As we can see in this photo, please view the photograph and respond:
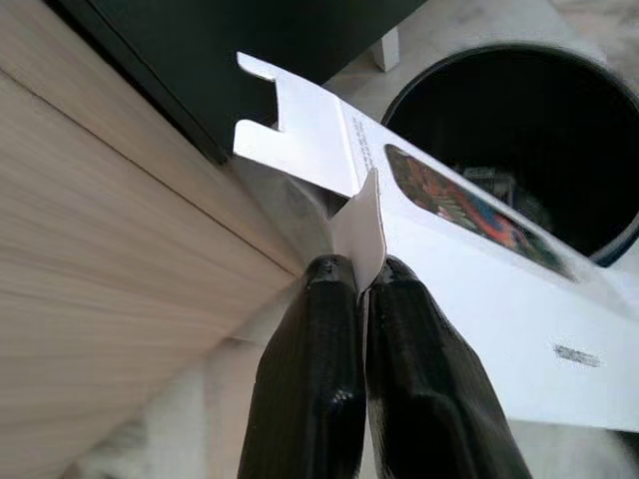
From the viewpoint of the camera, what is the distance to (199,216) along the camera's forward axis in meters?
0.354

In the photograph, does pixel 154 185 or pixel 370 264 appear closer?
pixel 370 264

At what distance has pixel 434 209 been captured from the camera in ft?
0.530

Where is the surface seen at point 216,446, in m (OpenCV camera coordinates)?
(-0.188, 0.361, 0.695)

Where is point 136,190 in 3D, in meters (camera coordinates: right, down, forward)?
(-0.134, -0.034, 0.287)

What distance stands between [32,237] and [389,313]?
0.911ft

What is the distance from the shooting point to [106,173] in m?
0.260

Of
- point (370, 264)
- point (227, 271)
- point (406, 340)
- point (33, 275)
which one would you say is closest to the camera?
point (406, 340)

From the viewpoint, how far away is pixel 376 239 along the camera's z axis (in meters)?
0.085

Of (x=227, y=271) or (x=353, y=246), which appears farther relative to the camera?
(x=227, y=271)

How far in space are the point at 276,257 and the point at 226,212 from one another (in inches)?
5.94

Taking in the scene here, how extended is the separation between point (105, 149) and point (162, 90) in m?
0.197

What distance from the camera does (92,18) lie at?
0.329 meters

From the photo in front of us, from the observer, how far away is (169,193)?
1.019ft

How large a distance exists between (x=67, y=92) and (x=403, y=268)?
22.9 cm

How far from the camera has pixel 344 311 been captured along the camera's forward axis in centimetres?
6.8

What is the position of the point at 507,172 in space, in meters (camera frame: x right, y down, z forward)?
(0.289, -0.104, 0.633)

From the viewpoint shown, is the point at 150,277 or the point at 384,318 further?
the point at 150,277

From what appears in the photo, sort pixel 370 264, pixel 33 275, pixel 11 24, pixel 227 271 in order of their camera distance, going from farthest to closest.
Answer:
1. pixel 227 271
2. pixel 33 275
3. pixel 11 24
4. pixel 370 264

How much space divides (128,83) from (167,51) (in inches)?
1.98

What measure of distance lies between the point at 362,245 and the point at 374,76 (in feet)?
2.709

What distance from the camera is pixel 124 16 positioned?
345 mm

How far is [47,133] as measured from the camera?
0.711ft
